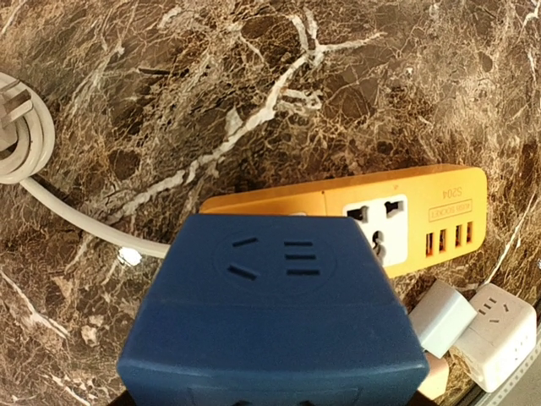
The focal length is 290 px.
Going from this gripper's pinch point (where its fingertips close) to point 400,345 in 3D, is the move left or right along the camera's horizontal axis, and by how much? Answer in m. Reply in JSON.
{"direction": "right", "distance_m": 0.024}

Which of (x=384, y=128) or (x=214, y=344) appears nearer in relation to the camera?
(x=214, y=344)

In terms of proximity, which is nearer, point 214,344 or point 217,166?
point 214,344

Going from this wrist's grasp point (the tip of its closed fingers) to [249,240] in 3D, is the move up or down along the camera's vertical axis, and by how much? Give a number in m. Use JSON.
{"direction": "up", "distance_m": 0.044}

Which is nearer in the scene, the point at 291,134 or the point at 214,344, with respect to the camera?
the point at 214,344

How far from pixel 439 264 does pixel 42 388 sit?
0.32 meters

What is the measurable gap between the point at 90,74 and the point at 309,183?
0.419ft

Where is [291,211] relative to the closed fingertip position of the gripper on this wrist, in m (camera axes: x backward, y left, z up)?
(-0.028, -0.009, 0.051)

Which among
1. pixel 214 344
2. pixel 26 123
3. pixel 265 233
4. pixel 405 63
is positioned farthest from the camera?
pixel 405 63

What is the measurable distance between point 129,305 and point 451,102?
235 mm

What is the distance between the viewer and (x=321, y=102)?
0.469ft

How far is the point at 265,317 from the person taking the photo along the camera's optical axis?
5.4cm

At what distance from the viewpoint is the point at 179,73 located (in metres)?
0.13

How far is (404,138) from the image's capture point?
0.500 feet

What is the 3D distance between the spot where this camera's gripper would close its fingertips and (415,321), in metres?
0.12

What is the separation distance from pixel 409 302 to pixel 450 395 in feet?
0.53

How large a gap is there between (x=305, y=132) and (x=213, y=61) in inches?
2.34

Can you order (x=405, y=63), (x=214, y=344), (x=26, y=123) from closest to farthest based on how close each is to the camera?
(x=214, y=344) < (x=26, y=123) < (x=405, y=63)

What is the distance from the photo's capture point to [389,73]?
0.14 meters

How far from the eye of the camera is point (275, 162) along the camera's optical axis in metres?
0.15

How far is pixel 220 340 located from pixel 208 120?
0.11m

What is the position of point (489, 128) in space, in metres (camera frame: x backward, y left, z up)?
(-0.160, -0.162, 0.054)

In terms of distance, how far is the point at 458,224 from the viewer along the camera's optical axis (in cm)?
13.2

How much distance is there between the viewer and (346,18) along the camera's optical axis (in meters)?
0.14

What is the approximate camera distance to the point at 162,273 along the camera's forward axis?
0.07 meters

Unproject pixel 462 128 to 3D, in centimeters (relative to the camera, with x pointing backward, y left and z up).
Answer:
(-15.7, -13.2, 5.0)

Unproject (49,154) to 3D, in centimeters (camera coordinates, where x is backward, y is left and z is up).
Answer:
(-12.3, 11.3, 2.6)
